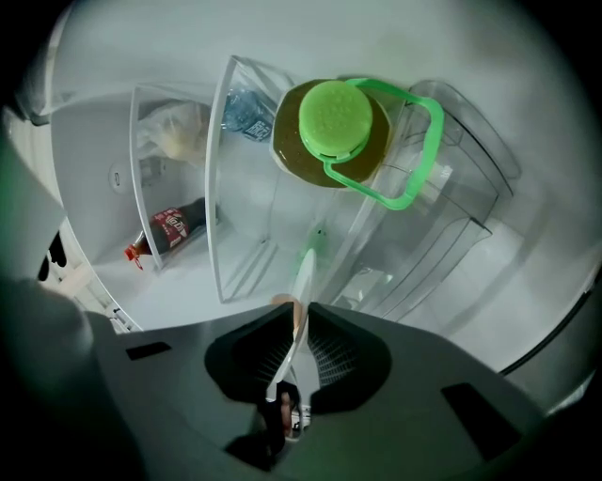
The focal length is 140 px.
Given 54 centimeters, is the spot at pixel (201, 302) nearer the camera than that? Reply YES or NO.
YES
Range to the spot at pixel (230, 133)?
roughly 34.3 centimeters
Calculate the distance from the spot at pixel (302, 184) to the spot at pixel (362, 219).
roughly 30.9 centimeters
